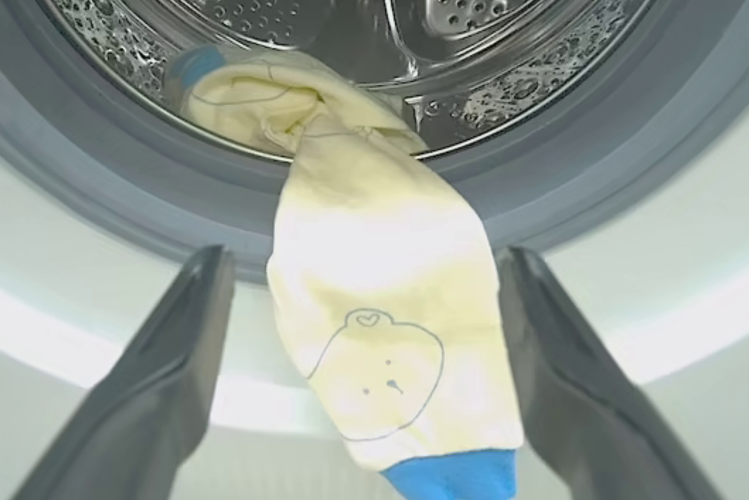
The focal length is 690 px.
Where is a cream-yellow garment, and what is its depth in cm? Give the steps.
Location: (380, 262)
Edges: (269, 286), (465, 202)
Size in the image = √((465 − 269)² + (286 − 202)²) = 213 px
Real size ≈ 8.8 cm
Distance = focal length × real size ÷ size in the image = 690 × 8.8 ÷ 213 = 28.5 cm
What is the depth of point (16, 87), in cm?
25.4
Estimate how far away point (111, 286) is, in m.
0.309
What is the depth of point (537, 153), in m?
0.294
